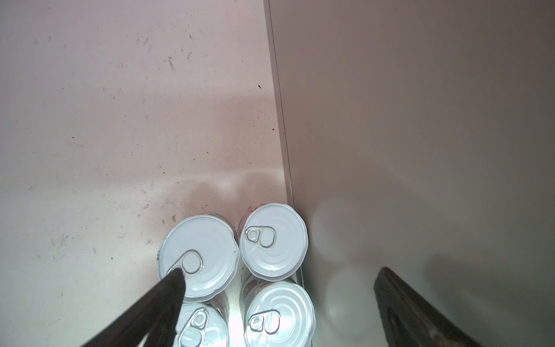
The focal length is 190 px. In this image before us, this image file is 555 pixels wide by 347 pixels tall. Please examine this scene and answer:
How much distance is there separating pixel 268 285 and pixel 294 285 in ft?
0.092

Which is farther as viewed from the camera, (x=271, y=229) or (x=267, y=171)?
(x=267, y=171)

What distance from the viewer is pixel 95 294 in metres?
0.210

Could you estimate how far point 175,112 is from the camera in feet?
0.869

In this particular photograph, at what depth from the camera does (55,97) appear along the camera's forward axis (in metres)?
0.233

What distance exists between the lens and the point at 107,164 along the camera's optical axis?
234 mm

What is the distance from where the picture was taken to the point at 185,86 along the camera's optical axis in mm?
275

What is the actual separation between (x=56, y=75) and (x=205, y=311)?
1.032 ft

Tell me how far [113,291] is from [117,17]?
1.080 ft

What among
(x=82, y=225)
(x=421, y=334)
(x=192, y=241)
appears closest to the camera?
(x=421, y=334)

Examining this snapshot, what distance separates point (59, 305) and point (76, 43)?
0.950 feet

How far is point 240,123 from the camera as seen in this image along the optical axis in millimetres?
285

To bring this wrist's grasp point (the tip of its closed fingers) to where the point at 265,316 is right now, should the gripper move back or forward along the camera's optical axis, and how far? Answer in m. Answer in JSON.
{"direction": "forward", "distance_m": 0.099}

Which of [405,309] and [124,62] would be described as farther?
[124,62]

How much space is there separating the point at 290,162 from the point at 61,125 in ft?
0.917

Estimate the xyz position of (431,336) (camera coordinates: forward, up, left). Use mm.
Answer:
(61, -49, -48)

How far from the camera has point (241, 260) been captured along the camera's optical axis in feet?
0.827

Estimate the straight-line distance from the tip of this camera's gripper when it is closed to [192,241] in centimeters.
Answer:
12.7

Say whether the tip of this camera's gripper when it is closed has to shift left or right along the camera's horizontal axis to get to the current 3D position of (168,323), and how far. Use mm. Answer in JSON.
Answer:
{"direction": "left", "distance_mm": 47}

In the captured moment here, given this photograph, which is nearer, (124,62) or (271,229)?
(271,229)

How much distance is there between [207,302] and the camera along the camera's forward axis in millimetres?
186

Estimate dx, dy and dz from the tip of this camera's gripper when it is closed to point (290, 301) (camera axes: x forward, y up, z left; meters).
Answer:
(0.107, -0.076, -0.013)

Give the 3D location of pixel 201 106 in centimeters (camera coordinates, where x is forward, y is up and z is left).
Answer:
(27.5, 8.5, 11.0)

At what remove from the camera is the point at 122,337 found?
60 mm

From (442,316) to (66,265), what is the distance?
0.322 metres

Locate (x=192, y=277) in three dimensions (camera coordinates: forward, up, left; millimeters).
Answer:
(184, -95, 83)

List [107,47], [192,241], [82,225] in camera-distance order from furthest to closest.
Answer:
[107,47], [82,225], [192,241]
